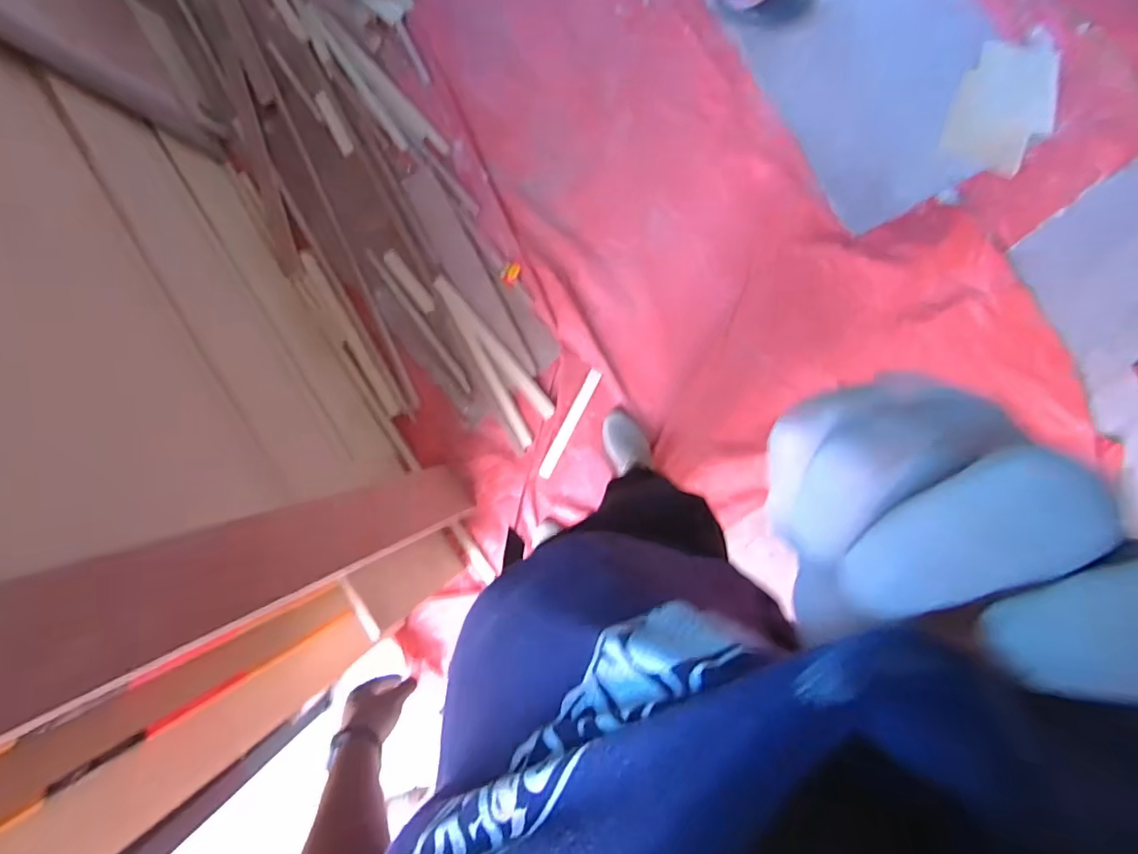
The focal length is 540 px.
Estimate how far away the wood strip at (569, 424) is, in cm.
156.0
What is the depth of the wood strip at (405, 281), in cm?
160.3
